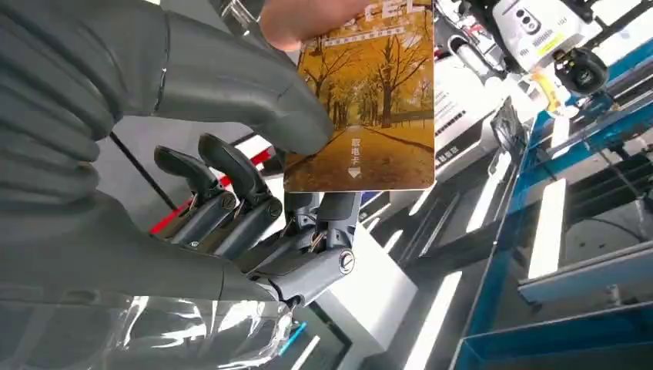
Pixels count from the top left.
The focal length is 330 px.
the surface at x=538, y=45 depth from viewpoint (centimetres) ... 156.1
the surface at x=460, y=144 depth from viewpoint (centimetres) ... 623.2
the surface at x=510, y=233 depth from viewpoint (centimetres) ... 307.3
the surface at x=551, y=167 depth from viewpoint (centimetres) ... 375.9
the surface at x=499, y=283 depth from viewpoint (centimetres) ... 263.4
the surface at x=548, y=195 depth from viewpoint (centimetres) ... 309.5
